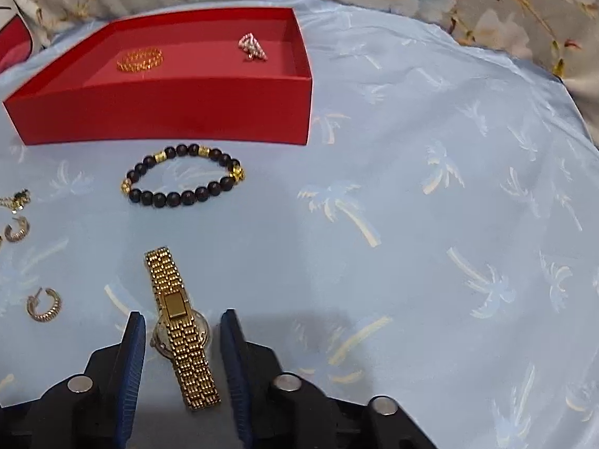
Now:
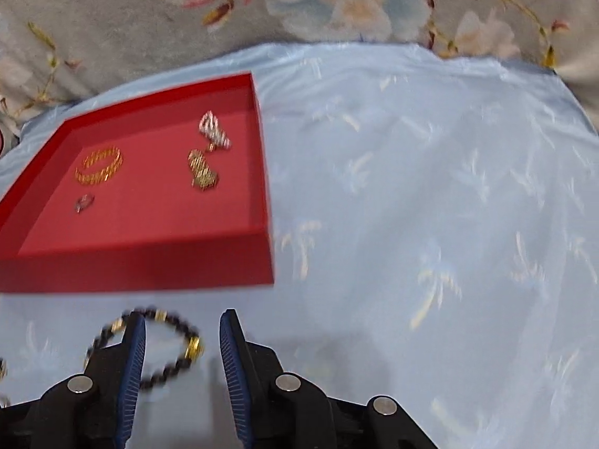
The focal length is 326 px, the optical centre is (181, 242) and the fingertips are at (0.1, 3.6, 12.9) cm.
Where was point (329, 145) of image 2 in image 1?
[353, 73]
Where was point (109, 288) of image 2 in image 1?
[146, 135]
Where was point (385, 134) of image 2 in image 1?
[402, 75]
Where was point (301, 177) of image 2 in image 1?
[327, 86]
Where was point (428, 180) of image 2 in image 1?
[435, 109]
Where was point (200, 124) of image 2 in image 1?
[240, 41]
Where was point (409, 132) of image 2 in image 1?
[422, 79]
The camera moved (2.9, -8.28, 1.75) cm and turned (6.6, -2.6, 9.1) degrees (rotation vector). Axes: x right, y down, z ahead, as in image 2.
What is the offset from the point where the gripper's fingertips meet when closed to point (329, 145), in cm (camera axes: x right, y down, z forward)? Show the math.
Match in image 1: (353, 73)
Lens distortion: too large to triangulate
Depth by eye ≈ 26.3 cm
Right of the camera ≈ 13.3 cm
Down from the camera ≈ -8.8 cm
From the fingertips = (right, down, depth) - fingertips = (13.3, -8.8, 26.3) - (0.1, 3.6, 12.9) = (13.2, -12.4, 13.4) cm
Between the fingers? no
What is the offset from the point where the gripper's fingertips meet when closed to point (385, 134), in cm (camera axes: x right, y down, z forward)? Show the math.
Match in image 1: (402, 75)
Lens distortion: too large to triangulate
Depth by eye ≈ 24.4 cm
Right of the camera ≈ 18.7 cm
Down from the camera ≈ -9.9 cm
From the fingertips = (right, down, depth) - fingertips = (18.7, -9.9, 24.4) - (0.1, 3.6, 12.9) = (18.6, -13.5, 11.5) cm
Between the fingers? no
